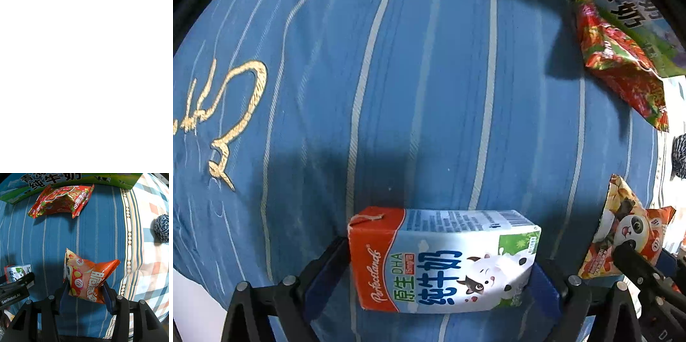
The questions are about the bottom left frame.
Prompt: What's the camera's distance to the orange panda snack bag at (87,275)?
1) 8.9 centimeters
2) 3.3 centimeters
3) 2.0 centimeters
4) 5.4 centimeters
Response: 1)

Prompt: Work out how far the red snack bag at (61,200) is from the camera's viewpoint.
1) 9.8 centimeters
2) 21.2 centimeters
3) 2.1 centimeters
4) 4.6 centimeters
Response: 1)

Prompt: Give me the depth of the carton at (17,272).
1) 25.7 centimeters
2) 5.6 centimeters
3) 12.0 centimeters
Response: 3)

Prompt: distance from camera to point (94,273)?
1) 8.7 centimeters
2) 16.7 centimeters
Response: 1)

